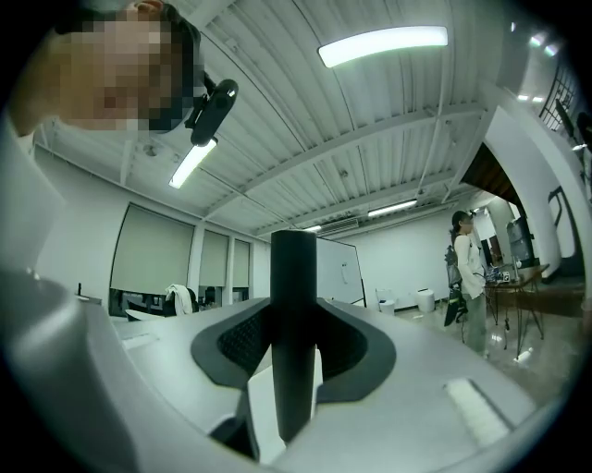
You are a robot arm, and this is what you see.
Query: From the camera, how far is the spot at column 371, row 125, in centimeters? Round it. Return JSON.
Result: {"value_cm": 141}
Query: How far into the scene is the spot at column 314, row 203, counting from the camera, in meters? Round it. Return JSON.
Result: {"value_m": 3.22}
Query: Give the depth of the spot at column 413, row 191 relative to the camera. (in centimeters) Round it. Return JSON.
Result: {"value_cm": 252}
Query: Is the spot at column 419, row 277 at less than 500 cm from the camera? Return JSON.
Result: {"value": true}
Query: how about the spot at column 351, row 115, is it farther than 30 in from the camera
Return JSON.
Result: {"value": true}
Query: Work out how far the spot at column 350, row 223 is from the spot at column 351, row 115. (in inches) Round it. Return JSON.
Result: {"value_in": 112}
